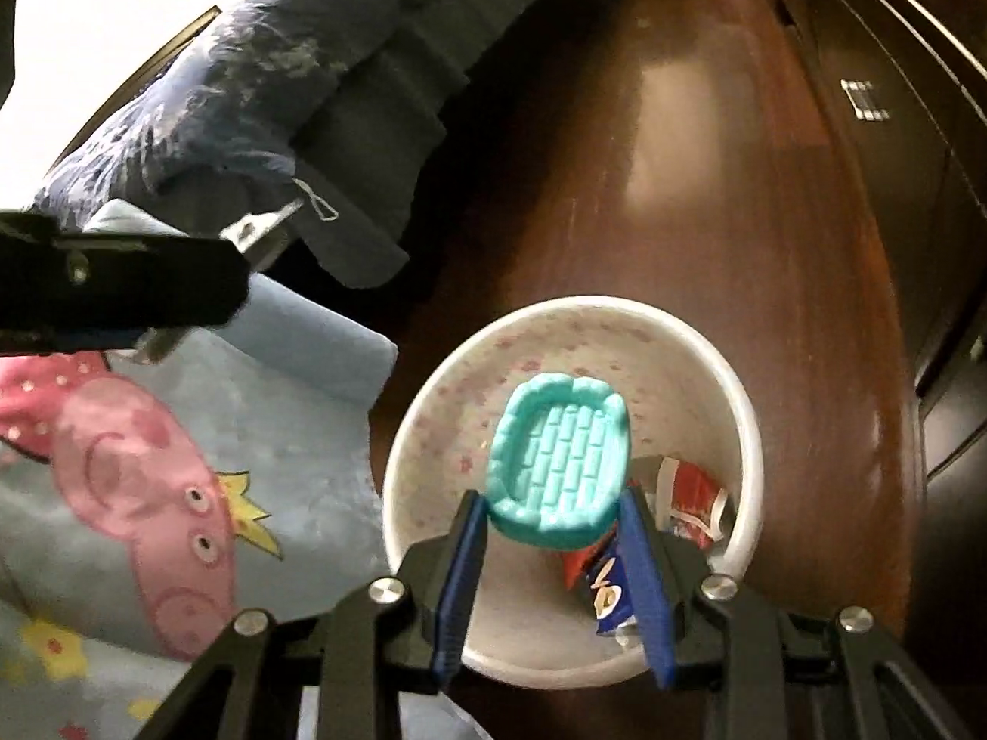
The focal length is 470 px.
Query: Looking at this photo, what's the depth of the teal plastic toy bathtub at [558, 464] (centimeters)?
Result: 13.3 centimeters.
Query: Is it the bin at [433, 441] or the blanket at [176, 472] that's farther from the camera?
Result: I think the bin.
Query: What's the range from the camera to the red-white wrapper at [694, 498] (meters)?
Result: It's roughly 0.400 meters from the lens.
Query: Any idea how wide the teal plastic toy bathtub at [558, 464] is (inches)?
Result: About 1.6 inches, judging by the image.
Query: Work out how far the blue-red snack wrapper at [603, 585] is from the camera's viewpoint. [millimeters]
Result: Its depth is about 354 millimeters.
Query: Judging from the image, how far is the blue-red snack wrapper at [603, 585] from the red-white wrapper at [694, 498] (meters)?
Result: Straight line: 0.115 meters.
